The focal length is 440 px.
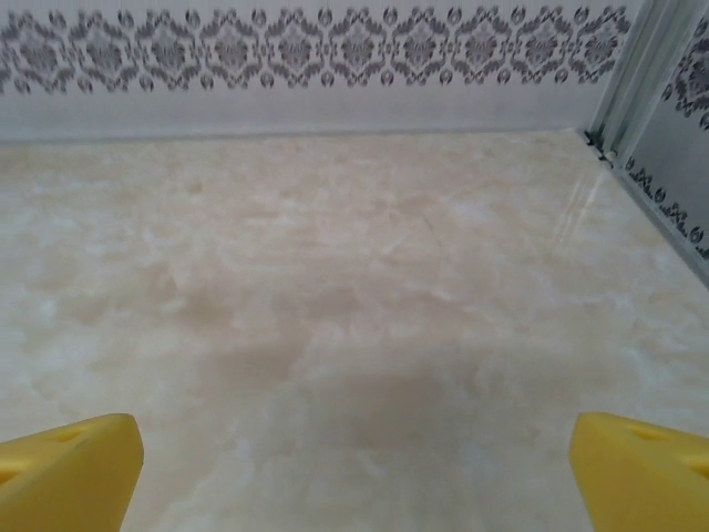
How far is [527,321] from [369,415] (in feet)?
0.388

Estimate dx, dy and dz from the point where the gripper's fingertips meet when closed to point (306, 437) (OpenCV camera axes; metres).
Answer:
(-0.025, 0.049, 0.128)

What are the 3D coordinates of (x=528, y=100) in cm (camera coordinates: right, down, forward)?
(18.4, -18.0, 45.7)

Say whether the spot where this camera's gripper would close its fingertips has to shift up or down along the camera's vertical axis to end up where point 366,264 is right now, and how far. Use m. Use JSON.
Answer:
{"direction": "up", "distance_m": 0.040}

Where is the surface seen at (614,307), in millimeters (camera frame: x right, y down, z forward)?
(169, 24, 281)

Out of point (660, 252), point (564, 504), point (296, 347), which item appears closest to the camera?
point (564, 504)

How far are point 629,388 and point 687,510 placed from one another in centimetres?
20.9

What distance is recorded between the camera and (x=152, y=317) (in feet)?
0.902

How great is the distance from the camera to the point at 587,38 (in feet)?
1.371

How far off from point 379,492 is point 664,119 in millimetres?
439

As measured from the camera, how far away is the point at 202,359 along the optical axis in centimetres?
25.3

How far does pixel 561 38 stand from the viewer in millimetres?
417

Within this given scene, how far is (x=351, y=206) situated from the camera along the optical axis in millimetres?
355

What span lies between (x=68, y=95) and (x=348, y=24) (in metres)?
0.287

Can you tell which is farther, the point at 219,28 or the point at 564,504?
the point at 219,28

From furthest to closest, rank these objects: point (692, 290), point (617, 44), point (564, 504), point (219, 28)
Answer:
point (617, 44)
point (219, 28)
point (692, 290)
point (564, 504)

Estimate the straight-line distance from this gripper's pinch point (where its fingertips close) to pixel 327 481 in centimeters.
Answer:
13.1

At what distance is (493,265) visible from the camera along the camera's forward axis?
1.013 ft

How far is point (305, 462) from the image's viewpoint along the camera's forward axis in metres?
0.212

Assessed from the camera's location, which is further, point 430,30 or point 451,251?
point 430,30

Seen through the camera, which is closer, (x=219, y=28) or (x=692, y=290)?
(x=692, y=290)

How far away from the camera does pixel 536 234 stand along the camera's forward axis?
33.2 cm

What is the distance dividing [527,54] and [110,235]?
414 millimetres

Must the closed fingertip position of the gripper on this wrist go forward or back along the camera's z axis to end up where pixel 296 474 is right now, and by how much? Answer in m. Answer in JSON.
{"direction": "forward", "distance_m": 0.115}

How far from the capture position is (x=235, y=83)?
43.2 cm

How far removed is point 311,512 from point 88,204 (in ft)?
1.003

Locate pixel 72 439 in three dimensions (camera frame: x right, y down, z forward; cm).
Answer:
(-5.1, 3.0, 7.8)
